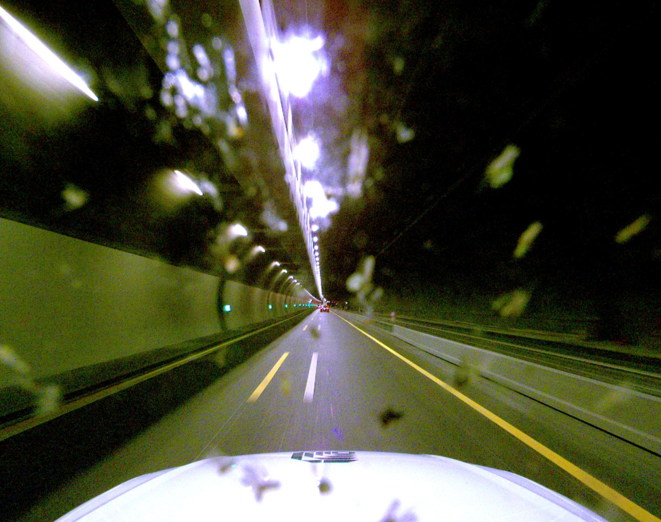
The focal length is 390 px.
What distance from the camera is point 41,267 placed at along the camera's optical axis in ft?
26.3

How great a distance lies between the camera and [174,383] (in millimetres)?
7354

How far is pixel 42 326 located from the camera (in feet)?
26.0

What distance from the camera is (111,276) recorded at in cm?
1070

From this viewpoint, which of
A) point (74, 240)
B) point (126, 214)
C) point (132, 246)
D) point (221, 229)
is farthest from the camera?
point (221, 229)

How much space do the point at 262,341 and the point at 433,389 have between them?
10623mm

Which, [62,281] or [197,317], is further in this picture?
[197,317]

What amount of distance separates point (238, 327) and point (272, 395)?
19.5m

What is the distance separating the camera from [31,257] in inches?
304

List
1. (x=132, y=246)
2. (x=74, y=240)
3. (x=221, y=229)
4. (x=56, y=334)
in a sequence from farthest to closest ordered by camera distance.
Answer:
(x=221, y=229) > (x=132, y=246) > (x=74, y=240) > (x=56, y=334)

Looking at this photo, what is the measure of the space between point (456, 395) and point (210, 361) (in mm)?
6662

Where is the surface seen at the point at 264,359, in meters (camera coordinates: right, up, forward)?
(-1.86, -2.73, 10.65)

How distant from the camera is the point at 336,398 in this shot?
612cm

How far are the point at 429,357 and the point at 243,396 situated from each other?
6233 mm

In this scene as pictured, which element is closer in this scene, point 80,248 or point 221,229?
point 80,248

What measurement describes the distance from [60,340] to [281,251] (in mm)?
20291

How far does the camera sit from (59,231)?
8.43 metres

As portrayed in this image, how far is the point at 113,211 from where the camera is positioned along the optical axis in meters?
10.0

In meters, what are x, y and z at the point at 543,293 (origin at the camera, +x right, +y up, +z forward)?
(10.49, -1.64, 19.63)

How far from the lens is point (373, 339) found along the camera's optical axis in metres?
16.5

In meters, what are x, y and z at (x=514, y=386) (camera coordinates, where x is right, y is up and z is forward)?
(3.16, -2.14, 6.62)

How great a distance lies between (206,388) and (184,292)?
10484 mm

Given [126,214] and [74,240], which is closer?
[74,240]
